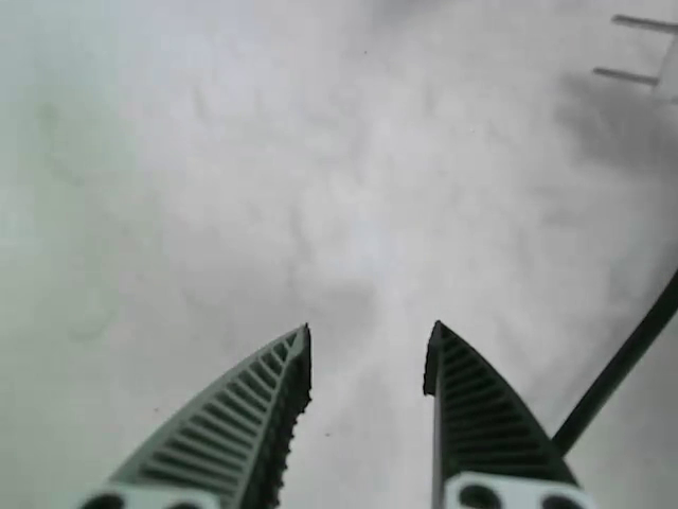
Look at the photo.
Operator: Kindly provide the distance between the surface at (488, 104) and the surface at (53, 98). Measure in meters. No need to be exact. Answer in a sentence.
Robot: Measured point to point, the surface at (488, 104) and the surface at (53, 98) are 0.12 metres apart.
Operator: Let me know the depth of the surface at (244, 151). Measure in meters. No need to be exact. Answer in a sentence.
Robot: The picture puts the surface at (244, 151) at a depth of 0.14 metres.
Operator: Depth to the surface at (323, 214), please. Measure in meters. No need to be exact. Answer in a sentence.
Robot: The surface at (323, 214) appears at a camera distance of 0.13 metres.
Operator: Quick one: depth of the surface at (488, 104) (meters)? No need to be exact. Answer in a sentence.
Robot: From the lens, the surface at (488, 104) is about 0.13 metres away.
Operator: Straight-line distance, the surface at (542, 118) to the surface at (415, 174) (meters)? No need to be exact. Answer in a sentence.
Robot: The straight-line distance between the surface at (542, 118) and the surface at (415, 174) is 0.03 metres.
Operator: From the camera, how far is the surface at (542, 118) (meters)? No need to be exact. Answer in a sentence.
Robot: Along the camera's viewing axis, the surface at (542, 118) is 0.13 metres out.
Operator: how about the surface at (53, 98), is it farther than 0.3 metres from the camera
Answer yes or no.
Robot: no
